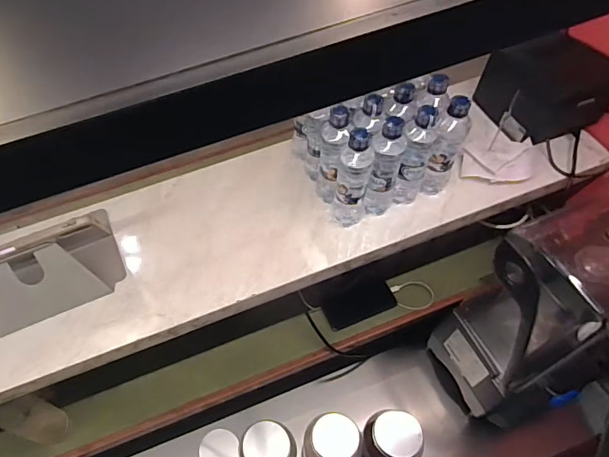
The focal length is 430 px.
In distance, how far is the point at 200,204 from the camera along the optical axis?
835mm

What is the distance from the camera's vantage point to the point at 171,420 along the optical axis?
870 millimetres

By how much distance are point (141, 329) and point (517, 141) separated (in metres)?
0.797

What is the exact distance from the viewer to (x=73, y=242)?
2.394 ft

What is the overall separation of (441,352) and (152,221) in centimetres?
75.3

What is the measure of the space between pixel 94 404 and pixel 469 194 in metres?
0.880

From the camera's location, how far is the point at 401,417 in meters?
0.826

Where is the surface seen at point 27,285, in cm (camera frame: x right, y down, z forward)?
(-45.4, 9.2, 65.8)

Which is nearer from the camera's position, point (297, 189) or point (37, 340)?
point (37, 340)

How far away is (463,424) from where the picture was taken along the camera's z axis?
1074mm

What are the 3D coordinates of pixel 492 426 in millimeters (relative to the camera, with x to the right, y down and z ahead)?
(441, 468, 1026)

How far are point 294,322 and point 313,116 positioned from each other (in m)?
0.439

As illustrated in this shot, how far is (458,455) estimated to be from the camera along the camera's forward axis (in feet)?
3.684

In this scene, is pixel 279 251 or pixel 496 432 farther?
pixel 496 432

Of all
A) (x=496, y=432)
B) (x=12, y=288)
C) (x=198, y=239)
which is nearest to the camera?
(x=12, y=288)

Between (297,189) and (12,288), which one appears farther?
(297,189)

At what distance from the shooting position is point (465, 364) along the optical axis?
99.1 centimetres

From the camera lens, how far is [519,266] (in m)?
0.745

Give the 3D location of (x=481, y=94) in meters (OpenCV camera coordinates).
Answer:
(0.371, -0.279, 1.006)

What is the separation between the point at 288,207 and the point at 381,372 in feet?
2.652

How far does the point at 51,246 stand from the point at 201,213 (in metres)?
0.269

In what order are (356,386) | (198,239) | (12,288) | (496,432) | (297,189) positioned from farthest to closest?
(356,386) → (496,432) → (297,189) → (198,239) → (12,288)

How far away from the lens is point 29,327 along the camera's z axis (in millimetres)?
682
